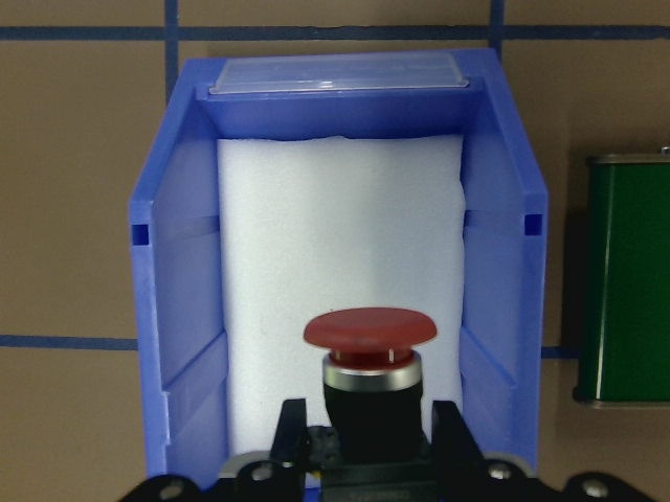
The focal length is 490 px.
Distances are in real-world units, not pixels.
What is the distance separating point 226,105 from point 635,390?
31.8 cm

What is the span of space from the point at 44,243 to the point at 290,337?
210 millimetres

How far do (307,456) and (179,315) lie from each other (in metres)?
0.16

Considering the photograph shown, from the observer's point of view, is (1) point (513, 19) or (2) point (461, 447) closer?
(2) point (461, 447)

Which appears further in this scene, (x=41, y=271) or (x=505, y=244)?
(x=41, y=271)

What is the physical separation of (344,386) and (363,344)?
0.01 metres

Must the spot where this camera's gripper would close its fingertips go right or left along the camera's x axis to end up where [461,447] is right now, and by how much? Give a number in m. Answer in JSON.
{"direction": "right", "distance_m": 0.019}

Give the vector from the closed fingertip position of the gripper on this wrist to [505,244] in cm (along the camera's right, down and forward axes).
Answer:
(7.6, -6.2, 9.6)

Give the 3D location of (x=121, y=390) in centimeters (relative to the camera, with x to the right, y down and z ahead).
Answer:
(-17.5, 11.1, 39.3)

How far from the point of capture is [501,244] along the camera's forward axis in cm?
26.2

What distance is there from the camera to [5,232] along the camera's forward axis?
0.38m

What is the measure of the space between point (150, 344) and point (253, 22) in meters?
0.25

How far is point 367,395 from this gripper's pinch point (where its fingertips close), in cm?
3.5

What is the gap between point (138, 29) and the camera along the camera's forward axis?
0.36 meters

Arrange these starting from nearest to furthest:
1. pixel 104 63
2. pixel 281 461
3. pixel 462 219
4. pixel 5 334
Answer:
pixel 281 461 → pixel 462 219 → pixel 104 63 → pixel 5 334

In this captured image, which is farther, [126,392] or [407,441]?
[126,392]

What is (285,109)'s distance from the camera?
1.015 ft

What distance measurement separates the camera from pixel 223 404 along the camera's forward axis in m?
0.35

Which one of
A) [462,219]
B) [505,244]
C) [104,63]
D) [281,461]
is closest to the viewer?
[281,461]

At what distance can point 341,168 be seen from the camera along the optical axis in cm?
33.8

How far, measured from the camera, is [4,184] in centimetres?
37.6

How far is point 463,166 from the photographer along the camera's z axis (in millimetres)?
340

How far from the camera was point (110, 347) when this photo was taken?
38.9cm

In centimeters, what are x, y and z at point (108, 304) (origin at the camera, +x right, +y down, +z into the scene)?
(-18.2, 4.1, 38.5)

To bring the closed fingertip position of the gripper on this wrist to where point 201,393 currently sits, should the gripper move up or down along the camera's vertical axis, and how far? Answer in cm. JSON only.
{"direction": "down", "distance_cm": 3.0}

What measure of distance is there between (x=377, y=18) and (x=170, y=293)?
24.6 cm

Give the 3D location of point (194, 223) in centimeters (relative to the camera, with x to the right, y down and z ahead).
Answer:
(-8.8, -1.8, 29.8)
